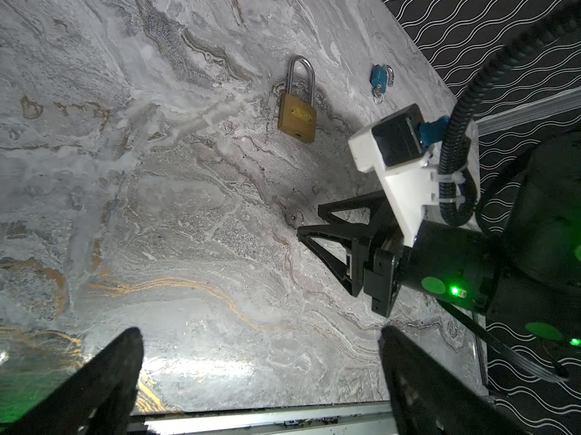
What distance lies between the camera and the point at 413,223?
198mm

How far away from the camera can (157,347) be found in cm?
20.7

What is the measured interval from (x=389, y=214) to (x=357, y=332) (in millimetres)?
224

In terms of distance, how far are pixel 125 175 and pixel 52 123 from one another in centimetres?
6.2

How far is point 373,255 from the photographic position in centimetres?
20.8

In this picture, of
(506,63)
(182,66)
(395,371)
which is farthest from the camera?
(182,66)

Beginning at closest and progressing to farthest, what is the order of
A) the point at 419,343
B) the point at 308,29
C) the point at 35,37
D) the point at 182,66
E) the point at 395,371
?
1. the point at 395,371
2. the point at 35,37
3. the point at 182,66
4. the point at 308,29
5. the point at 419,343

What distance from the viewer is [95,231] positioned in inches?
7.17

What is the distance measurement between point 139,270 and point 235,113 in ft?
0.610

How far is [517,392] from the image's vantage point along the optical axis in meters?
0.662

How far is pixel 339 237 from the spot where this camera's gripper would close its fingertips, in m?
0.139

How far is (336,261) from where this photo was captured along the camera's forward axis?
255mm

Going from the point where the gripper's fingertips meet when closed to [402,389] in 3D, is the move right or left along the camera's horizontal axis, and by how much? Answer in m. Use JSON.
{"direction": "right", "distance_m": 0.049}

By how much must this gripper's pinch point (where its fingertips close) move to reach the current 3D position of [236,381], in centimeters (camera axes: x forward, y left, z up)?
(15.7, 4.5, -11.1)

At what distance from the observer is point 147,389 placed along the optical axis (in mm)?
200

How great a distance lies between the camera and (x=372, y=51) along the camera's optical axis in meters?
0.482

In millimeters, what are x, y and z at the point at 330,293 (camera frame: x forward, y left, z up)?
(351, -53, -97)

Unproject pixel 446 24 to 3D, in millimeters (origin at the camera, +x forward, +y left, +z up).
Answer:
(602, -367, 431)

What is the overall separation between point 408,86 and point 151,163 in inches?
22.55

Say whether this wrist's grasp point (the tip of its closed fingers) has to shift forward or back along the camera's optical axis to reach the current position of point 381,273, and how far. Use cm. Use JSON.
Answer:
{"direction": "forward", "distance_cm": 10.1}

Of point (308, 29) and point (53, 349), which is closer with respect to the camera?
point (53, 349)

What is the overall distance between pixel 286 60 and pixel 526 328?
0.350 meters

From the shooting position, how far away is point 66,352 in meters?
0.167

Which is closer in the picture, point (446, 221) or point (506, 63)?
point (506, 63)

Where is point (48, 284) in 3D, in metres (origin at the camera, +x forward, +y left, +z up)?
(0.162, 0.178, -0.047)

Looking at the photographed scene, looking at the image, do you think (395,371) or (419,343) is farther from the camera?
(419,343)

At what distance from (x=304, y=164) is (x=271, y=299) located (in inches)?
6.78
